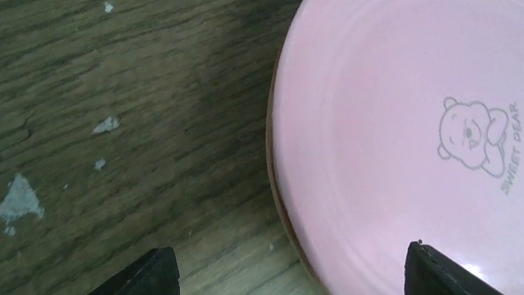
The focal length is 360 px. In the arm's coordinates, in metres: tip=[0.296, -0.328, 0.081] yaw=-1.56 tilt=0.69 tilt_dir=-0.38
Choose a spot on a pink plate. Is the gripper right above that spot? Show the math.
Pink plate: at (427, 107)
Where the gripper would land: (244, 244)
Offset right in the picture: about 0.078 m
Offset up in the picture: about 0.060 m
Picture right, in the arm's axes = (cos(yaw), sin(yaw)) = (cos(-1.56), sin(-1.56)) = (0.011, -1.000)
Picture up, in the arm's axes = (-sin(yaw), cos(yaw)) = (1.000, 0.011)
Move = offset right * picture right + offset up * picture up = 0.078 * (0.011, -1.000) + 0.060 * (1.000, 0.011) = (0.061, -0.077) m
New position = tip + move = (0.296, -0.328) + (0.061, -0.077) = (0.357, -0.405) m
Length of the move = sqrt(0.061^2 + (-0.077)^2) = 0.098 m
Lined up (within 0.02 m)? 0.098 >= 0.02, so no
